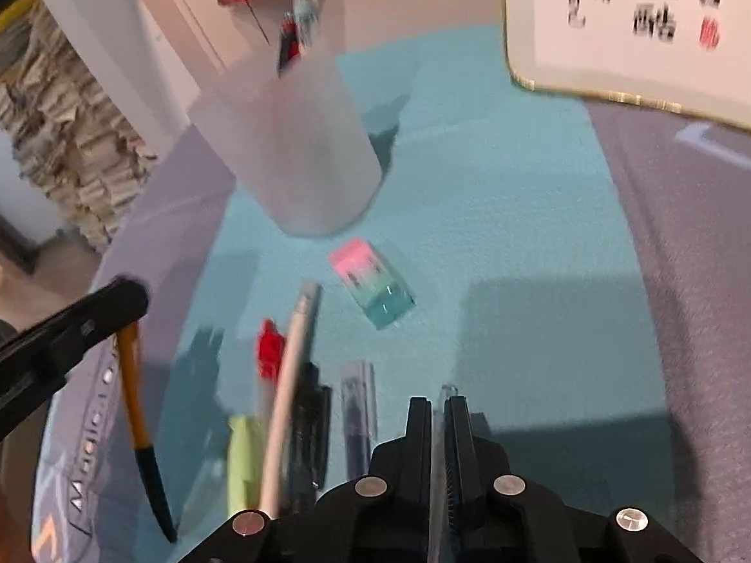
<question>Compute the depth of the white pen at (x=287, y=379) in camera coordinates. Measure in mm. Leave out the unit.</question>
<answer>159</answer>
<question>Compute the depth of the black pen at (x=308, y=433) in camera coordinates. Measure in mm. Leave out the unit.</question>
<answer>151</answer>
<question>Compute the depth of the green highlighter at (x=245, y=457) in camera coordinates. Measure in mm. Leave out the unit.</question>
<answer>147</answer>
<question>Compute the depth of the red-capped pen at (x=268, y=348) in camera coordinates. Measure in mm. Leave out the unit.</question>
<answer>174</answer>
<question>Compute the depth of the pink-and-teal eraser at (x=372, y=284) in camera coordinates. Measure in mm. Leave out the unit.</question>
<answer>174</answer>
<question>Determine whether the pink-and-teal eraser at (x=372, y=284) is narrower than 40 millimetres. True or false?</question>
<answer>true</answer>
